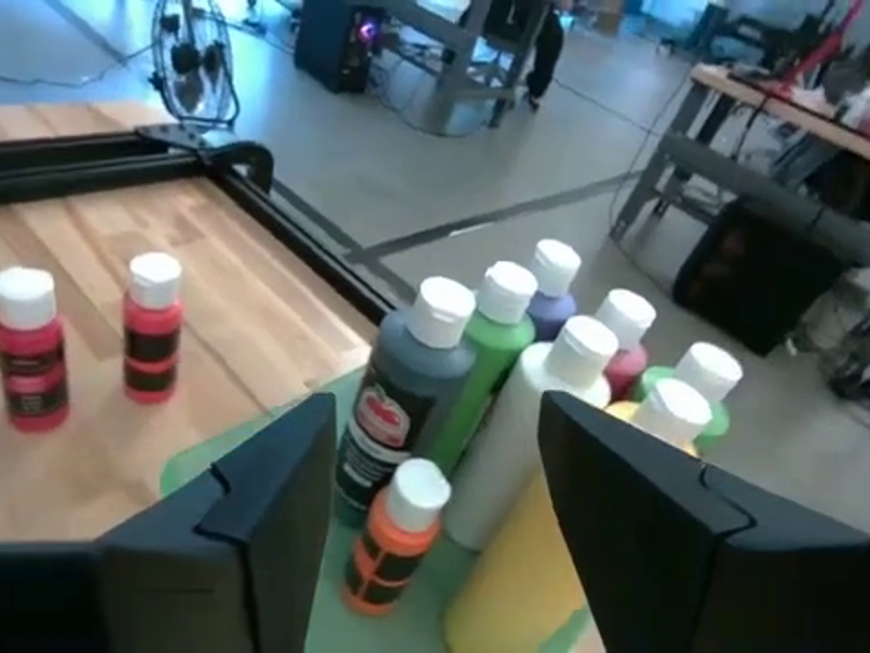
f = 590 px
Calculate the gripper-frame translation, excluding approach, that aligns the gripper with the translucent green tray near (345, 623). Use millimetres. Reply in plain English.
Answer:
Just 37mm to the left and 205mm down.
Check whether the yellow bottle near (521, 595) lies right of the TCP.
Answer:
Yes.
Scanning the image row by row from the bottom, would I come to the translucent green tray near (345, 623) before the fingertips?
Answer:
Yes.
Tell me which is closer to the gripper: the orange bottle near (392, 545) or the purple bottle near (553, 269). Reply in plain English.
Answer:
The orange bottle sits closer.
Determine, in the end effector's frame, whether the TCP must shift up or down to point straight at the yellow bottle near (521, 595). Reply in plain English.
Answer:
In the gripper frame, pointing straight at the yellow bottle near (521, 595) requires the gripper to move down.
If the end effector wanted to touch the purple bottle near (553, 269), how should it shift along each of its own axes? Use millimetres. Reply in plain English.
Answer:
You'd move 78mm to the right, 35mm down and 227mm forward.
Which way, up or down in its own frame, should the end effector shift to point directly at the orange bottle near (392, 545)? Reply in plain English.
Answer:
In the gripper frame, pointing straight at the orange bottle near (392, 545) requires the gripper to move down.
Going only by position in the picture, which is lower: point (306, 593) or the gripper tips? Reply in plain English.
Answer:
In the picture, point (306, 593) appears lower than the gripper tips.
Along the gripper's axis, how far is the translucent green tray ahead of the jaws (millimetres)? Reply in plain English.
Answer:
The translucent green tray: 139mm.
